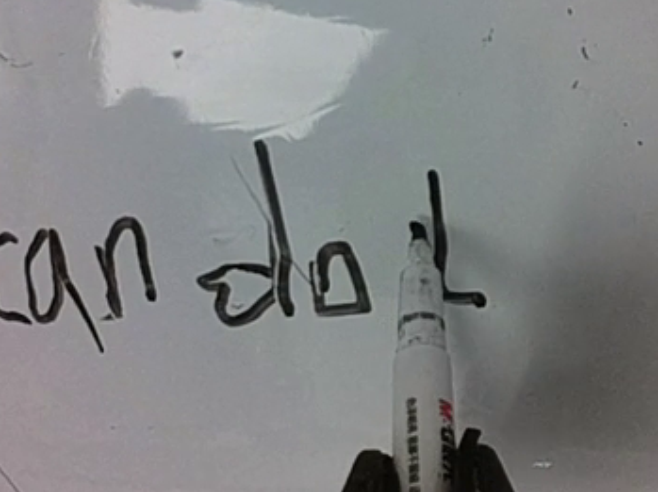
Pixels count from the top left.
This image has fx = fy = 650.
Input: If the hand sits mid-frame, which side of it, right or left, has less room to spare because of the whiteboard @ (119,138)?
Output: Left.
Input: If the whiteboard @ (119,138) slid sideways at a constant speed, which way, right or left, would get it out of the photo later?
Output: Right.
